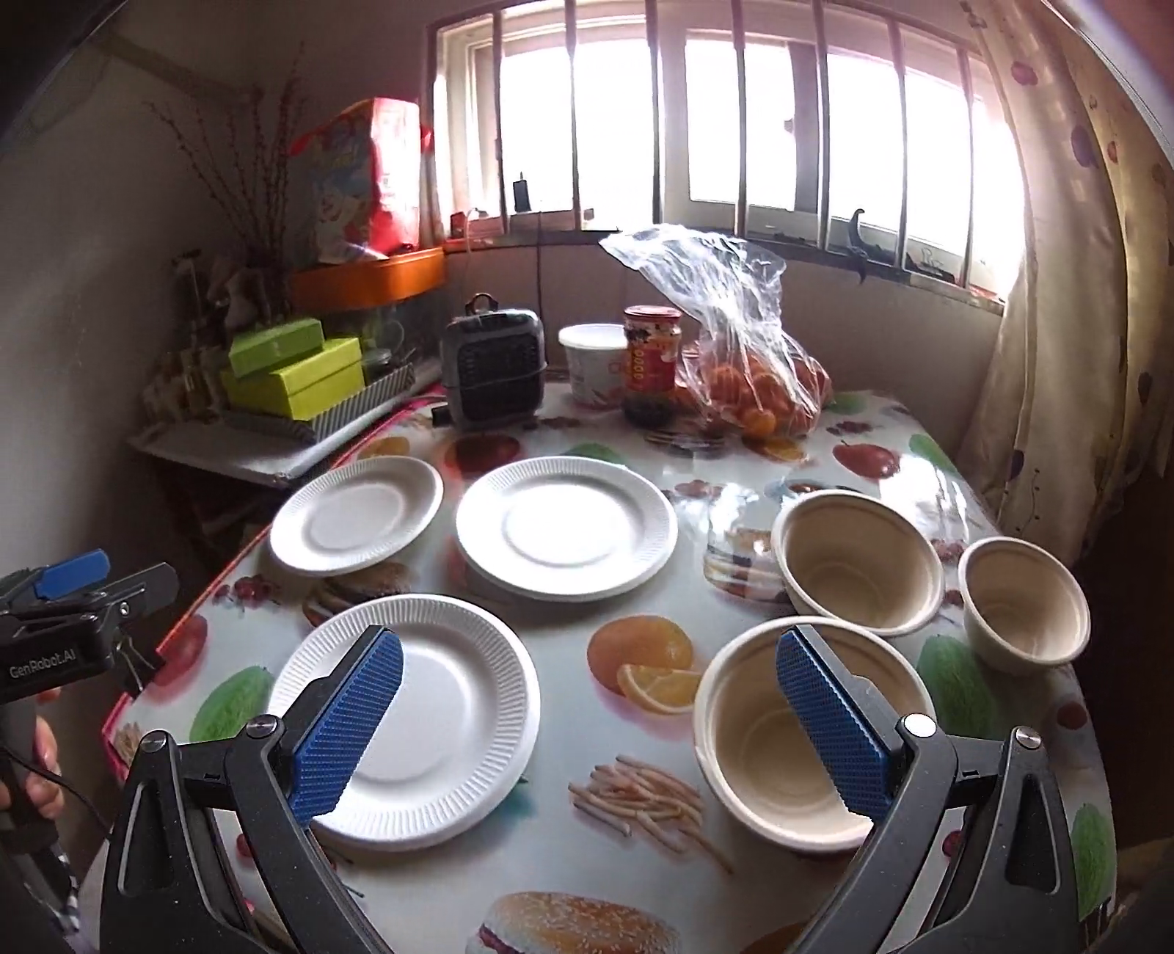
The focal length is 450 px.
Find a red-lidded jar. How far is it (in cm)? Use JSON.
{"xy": [650, 326], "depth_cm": 45.8}
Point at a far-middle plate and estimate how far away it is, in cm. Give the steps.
Pixel: (552, 528)
Opposite edges: (456, 528), (677, 528)
Size in the image = 677 − 456 = 221 px
Actual size ≈ 17.2 cm
Depth = focal length × actual size ÷ size in the image = 450 × 17.2 ÷ 221 = 35.0 cm
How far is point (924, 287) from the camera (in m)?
0.535
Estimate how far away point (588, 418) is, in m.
0.547
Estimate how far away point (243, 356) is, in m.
0.469
